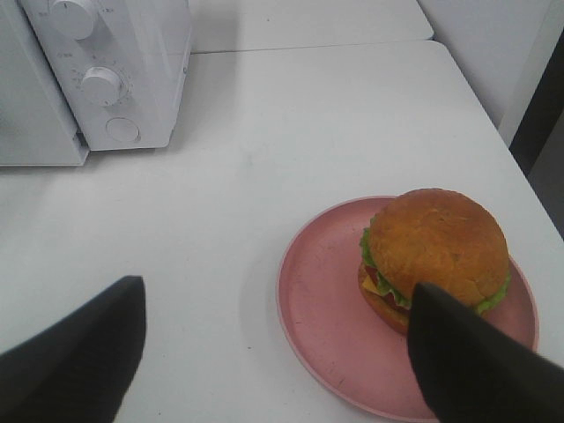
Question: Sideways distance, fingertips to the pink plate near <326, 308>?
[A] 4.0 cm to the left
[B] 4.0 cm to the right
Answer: B

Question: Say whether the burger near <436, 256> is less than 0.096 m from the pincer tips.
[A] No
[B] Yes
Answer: A

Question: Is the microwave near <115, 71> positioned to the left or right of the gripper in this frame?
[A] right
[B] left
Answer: B

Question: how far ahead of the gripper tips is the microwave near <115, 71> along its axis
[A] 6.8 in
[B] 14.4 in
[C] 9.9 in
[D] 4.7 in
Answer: B

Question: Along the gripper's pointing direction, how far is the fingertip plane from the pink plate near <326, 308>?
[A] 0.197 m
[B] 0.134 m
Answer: A

